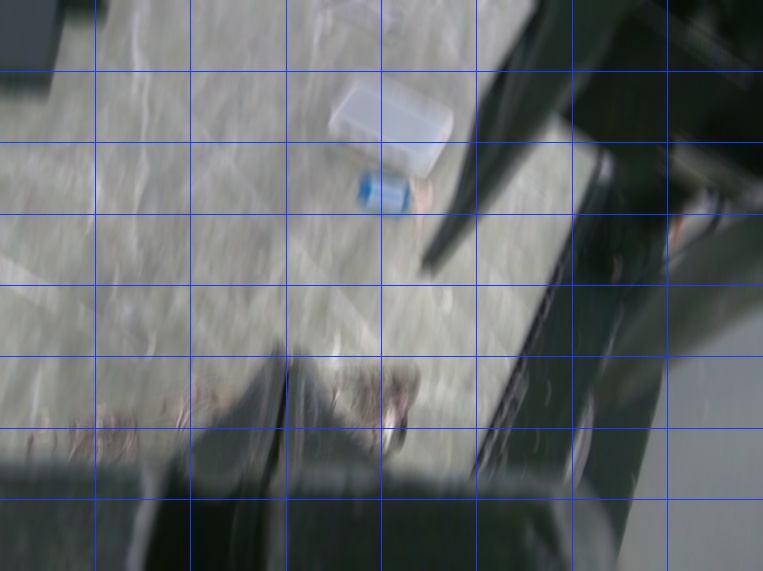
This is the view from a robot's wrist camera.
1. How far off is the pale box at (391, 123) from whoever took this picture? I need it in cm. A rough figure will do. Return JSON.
{"result_cm": 50}
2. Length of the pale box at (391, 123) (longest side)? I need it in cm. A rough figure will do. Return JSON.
{"result_cm": 11}
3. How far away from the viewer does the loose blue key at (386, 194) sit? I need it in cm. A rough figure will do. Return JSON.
{"result_cm": 49}
